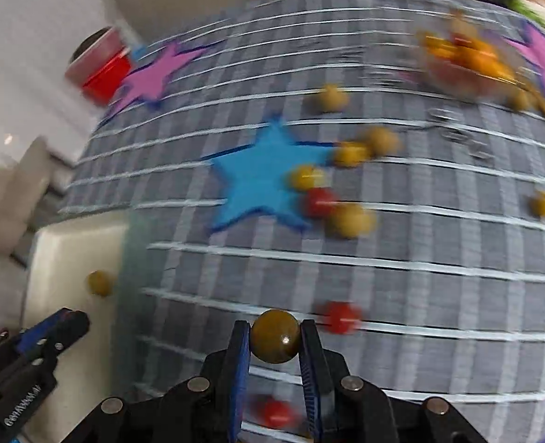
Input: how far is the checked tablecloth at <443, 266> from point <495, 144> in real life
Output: 0.129 m.
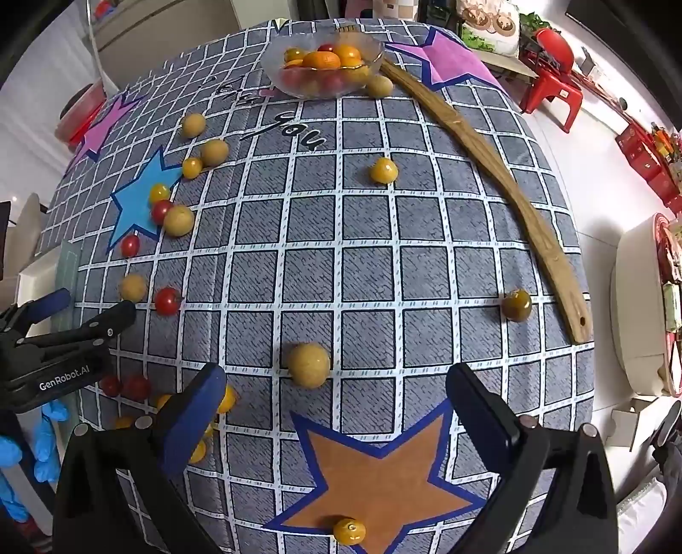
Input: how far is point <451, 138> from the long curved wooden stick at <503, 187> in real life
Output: 0.067 m.
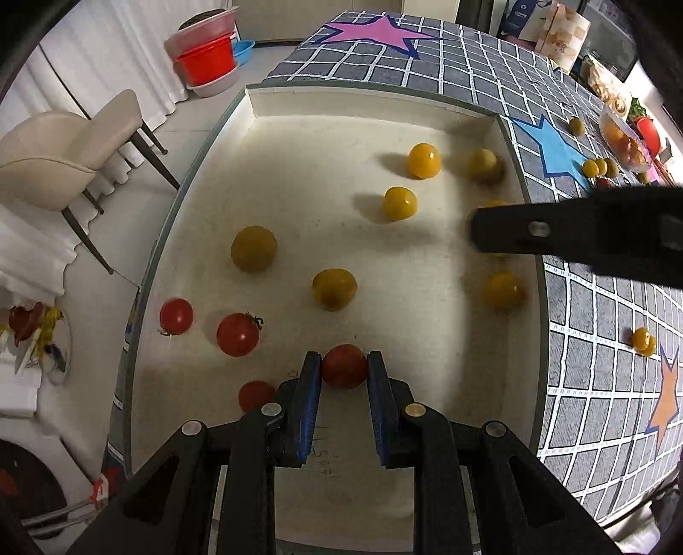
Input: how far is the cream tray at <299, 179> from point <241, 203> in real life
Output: 0.042 m.
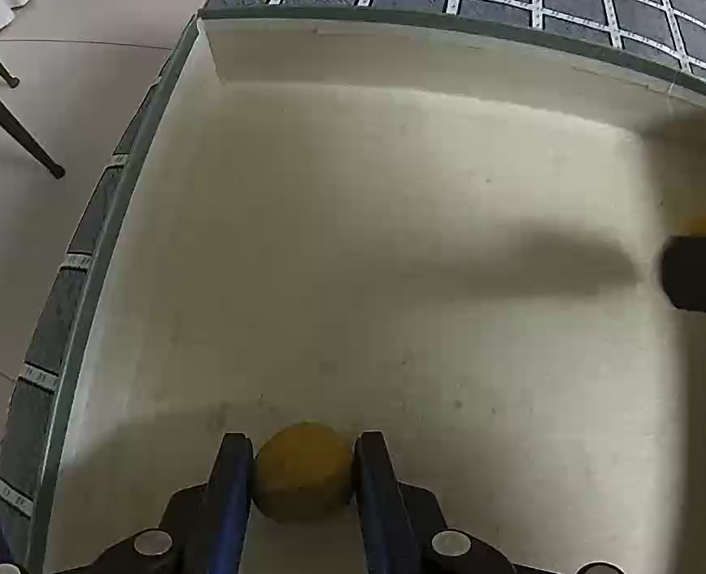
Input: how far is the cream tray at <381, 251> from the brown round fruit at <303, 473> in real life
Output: 0.072 m.
